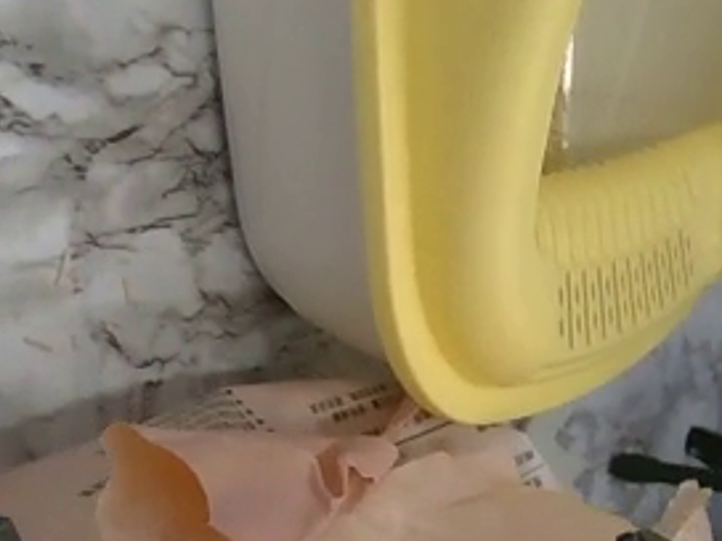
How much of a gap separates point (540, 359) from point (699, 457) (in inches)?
18.23

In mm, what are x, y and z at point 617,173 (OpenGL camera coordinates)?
(94, 35, -392)

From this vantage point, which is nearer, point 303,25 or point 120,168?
point 303,25

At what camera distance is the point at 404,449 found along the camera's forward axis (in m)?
0.286

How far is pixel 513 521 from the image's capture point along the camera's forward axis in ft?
0.851

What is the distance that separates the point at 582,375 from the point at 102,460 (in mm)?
186

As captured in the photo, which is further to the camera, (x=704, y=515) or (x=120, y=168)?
(x=704, y=515)

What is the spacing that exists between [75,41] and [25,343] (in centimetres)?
8.2

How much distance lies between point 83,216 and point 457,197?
10.4 cm

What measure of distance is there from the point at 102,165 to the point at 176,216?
32 mm

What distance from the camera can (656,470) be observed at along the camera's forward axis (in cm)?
62.7

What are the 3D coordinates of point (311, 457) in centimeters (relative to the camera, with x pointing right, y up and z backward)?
(-1.0, -3.9, -21.5)

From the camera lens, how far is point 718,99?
18.12 inches

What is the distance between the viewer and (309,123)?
28.5 cm

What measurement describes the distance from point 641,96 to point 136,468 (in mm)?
377

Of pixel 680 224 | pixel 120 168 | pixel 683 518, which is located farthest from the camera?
pixel 680 224

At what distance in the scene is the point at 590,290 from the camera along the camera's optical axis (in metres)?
0.353

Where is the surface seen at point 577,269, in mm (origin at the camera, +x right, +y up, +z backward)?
(71, 0, -346)

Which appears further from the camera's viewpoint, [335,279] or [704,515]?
[704,515]

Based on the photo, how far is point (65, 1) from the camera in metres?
0.284

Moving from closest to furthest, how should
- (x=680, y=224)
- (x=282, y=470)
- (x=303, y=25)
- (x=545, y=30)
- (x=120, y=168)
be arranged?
(x=282, y=470) → (x=545, y=30) → (x=303, y=25) → (x=120, y=168) → (x=680, y=224)

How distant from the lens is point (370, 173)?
0.869 feet

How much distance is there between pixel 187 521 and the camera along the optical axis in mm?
173
